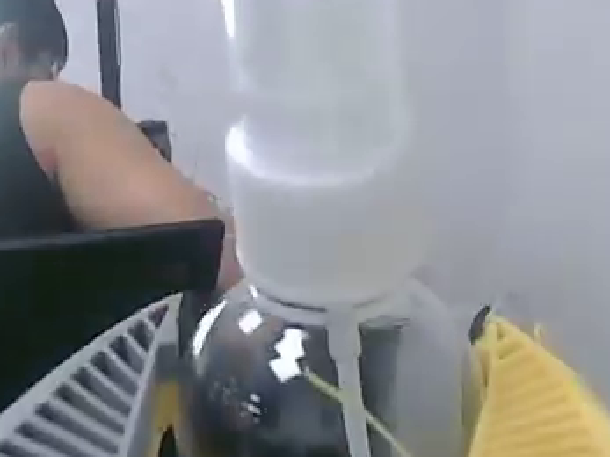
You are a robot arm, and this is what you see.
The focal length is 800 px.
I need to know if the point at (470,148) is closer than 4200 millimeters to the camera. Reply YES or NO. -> YES
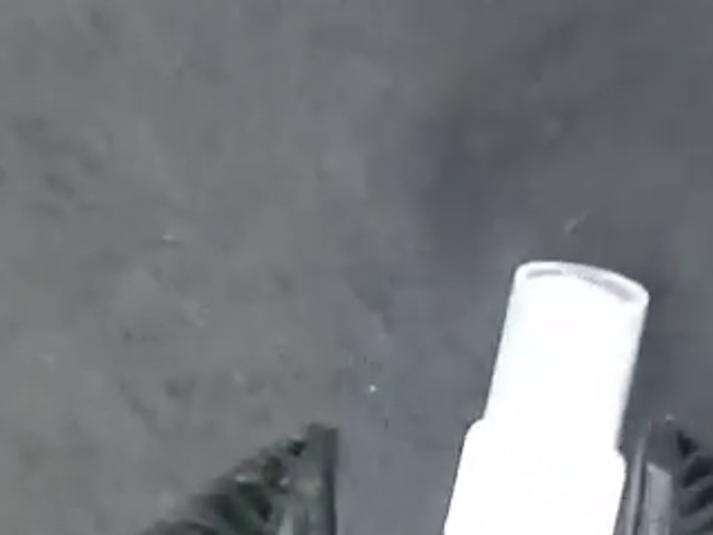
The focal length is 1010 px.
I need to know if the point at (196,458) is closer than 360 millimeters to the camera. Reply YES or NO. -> YES
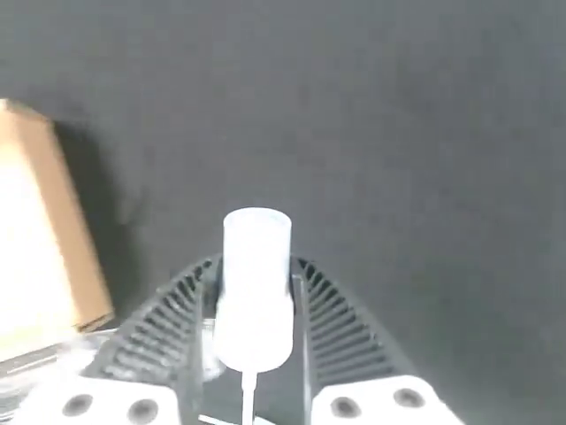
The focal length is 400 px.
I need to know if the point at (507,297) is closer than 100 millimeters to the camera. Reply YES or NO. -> NO
